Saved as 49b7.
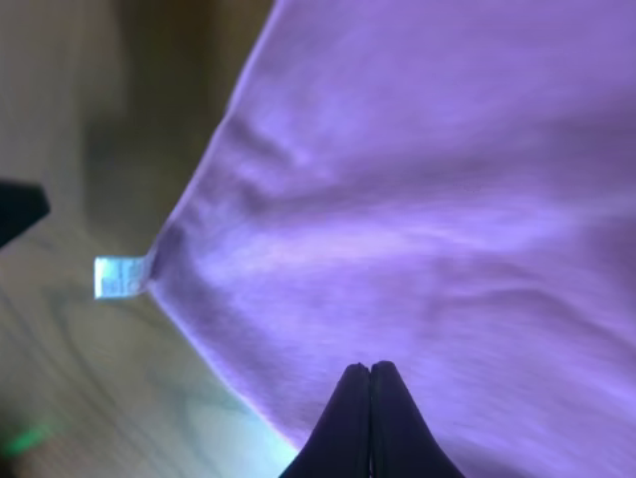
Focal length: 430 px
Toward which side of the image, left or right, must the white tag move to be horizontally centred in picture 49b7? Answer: right
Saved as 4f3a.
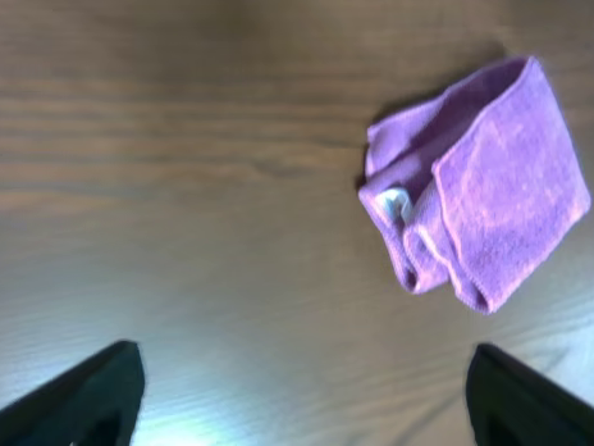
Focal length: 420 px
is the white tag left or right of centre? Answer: right
